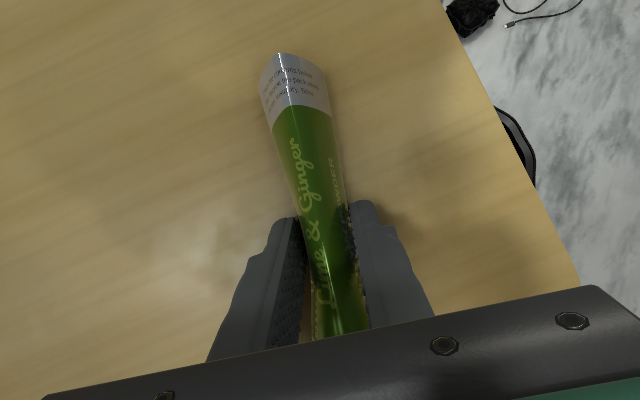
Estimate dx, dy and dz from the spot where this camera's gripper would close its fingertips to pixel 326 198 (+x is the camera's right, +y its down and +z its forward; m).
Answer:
(-0.001, -0.016, -0.024)

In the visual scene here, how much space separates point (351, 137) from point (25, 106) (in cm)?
18.4

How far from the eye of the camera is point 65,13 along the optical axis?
0.717 feet

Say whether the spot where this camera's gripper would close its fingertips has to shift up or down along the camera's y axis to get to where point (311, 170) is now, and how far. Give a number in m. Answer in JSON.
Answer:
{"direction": "up", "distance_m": 0.028}

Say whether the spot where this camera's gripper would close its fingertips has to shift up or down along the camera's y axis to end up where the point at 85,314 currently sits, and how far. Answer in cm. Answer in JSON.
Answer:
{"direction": "down", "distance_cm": 4.4}

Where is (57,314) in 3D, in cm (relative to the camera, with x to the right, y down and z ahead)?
(-13.8, 6.0, 20.2)

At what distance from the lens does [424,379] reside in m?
0.059

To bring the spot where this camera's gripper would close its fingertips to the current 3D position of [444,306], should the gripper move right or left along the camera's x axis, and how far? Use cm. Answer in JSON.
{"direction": "right", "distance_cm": 5.5}

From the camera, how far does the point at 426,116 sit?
0.191 m

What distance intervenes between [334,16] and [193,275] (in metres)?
0.153

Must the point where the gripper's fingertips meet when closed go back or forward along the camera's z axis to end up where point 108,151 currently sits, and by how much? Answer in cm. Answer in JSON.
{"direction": "forward", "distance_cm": 2.3}

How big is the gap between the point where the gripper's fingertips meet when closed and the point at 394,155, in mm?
51

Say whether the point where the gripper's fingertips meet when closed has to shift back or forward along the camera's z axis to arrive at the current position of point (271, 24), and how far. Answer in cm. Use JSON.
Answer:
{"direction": "forward", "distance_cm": 1.9}

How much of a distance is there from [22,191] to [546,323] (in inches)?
9.86

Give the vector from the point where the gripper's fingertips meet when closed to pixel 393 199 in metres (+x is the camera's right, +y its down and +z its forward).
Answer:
(0.033, -0.016, 0.004)

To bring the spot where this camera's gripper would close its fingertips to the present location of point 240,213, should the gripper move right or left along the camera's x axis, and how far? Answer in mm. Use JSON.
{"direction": "left", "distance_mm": 44}

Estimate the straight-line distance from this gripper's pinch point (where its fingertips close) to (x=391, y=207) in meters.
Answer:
0.034

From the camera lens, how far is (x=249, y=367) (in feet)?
0.234

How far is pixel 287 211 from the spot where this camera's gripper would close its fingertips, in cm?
2.4

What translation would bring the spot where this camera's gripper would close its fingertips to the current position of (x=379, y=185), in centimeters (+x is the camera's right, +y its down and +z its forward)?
(2.6, -2.3, 0.5)
